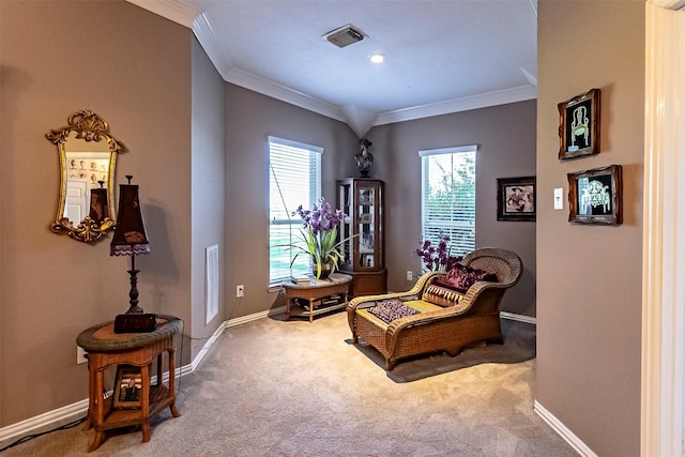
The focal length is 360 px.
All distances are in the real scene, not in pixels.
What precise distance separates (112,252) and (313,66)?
2567mm

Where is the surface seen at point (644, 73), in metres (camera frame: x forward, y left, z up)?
(1.46, -1.22, 0.62)

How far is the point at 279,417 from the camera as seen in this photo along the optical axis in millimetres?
2186

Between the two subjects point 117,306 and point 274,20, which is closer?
point 117,306

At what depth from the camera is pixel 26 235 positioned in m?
2.01

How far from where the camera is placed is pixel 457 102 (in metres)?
4.61

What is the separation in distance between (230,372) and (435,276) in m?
2.17

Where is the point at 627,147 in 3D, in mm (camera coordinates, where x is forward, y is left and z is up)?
(1568, -1228, 350)

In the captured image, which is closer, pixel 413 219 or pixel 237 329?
pixel 237 329

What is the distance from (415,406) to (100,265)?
2166 millimetres

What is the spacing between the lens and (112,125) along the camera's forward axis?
2291mm

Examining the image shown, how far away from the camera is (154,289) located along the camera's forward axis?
8.20 feet

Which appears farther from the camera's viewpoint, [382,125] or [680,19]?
[382,125]

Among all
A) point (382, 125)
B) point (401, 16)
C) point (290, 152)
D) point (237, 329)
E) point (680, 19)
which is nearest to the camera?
point (680, 19)

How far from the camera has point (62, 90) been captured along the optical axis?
2102mm

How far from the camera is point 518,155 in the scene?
4.20 meters

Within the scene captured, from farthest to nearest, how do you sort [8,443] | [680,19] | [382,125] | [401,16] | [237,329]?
[382,125], [237,329], [401,16], [8,443], [680,19]

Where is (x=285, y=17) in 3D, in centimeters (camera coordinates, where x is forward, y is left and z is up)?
(271, 43, 157)

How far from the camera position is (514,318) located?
14.0ft

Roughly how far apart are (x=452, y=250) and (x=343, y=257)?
146 cm

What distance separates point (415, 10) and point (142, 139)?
2.10m

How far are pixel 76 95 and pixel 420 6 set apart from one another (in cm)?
230

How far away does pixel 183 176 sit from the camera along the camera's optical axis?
263 cm
